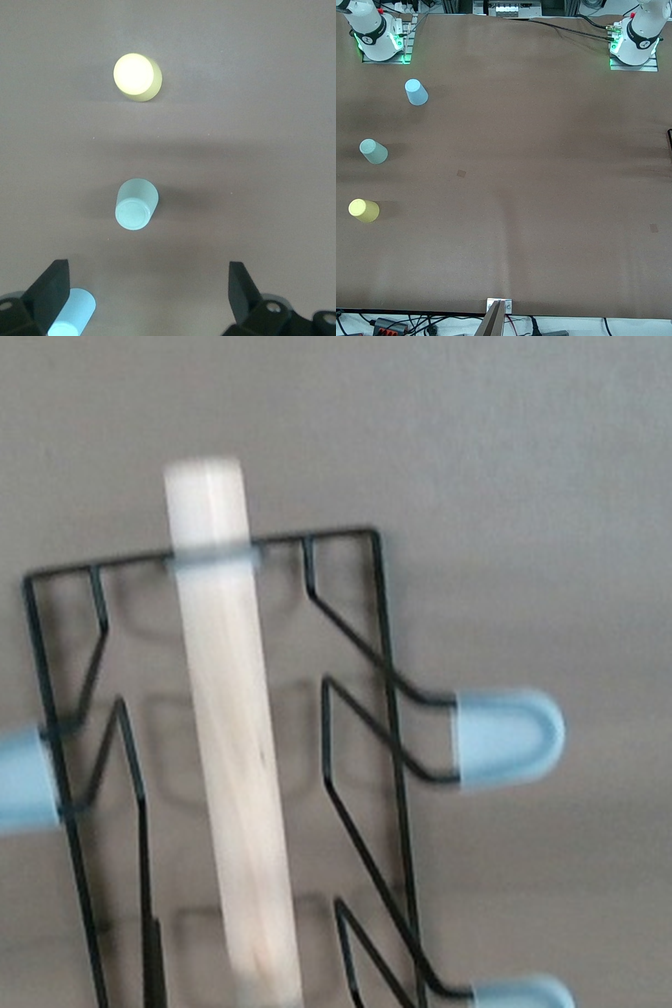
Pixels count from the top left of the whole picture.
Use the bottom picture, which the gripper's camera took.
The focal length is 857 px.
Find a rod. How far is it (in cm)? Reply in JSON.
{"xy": [250, 863], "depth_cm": 16.1}
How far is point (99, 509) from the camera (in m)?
0.312
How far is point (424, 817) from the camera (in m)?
0.339
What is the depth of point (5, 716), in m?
0.325
